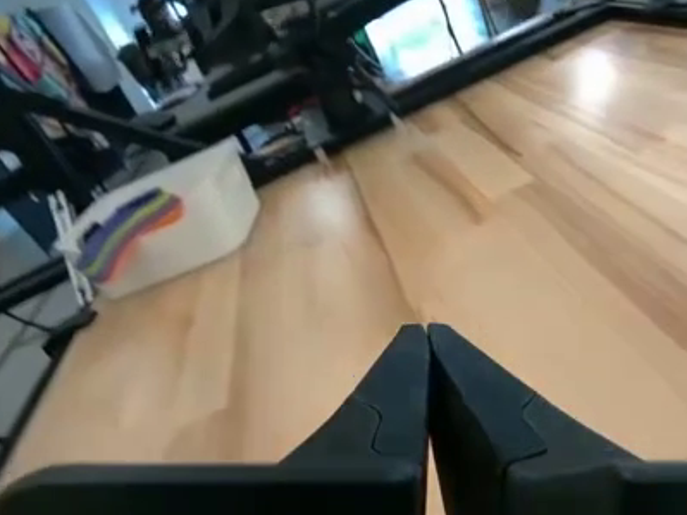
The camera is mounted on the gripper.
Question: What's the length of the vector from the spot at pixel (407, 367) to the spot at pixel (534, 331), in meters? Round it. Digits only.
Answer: 0.25

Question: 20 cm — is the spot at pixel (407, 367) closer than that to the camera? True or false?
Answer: True

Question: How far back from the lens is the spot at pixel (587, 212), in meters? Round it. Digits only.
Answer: 0.38

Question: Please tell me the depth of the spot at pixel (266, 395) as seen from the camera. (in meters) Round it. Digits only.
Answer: 0.37

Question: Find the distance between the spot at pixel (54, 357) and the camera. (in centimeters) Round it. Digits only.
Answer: 58

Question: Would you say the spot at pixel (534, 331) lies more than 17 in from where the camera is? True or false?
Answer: False

